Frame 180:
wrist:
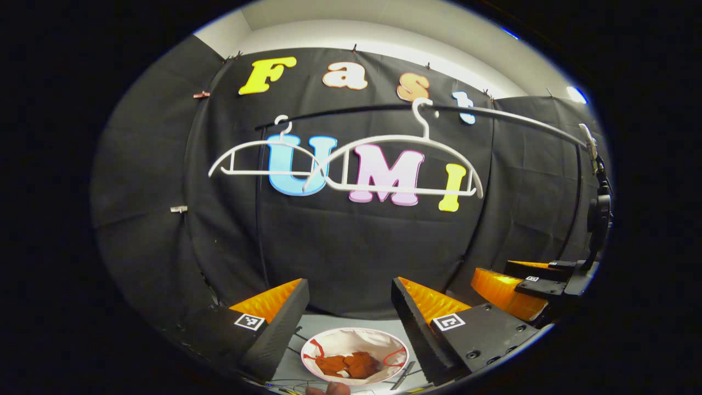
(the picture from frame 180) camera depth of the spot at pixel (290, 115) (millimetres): 718
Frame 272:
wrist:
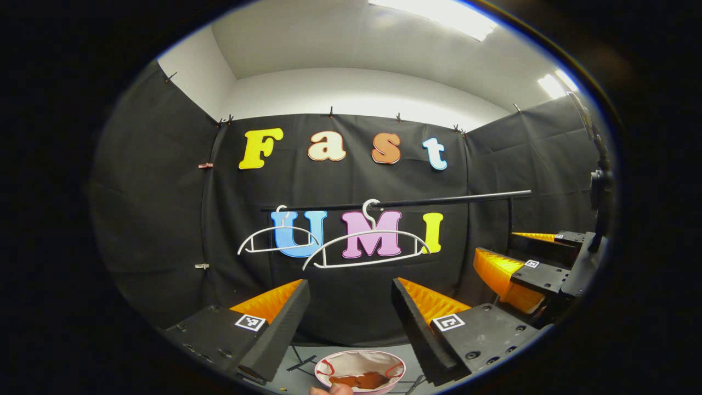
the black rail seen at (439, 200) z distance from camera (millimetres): 383
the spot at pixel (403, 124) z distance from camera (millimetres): 1189
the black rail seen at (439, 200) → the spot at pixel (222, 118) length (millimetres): 1702
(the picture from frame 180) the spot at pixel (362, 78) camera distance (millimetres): 732
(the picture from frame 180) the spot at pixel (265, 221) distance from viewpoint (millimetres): 770
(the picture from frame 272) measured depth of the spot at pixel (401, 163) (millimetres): 1125
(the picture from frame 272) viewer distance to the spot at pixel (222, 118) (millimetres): 1054
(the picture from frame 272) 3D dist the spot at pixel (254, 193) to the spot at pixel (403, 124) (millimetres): 1193
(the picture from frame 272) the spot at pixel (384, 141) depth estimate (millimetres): 1139
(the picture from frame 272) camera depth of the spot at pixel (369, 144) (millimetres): 1122
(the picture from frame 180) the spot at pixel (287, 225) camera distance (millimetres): 780
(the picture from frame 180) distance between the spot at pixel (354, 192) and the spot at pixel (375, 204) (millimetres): 116
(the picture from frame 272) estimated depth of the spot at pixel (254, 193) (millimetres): 967
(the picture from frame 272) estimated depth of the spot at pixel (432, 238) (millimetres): 1033
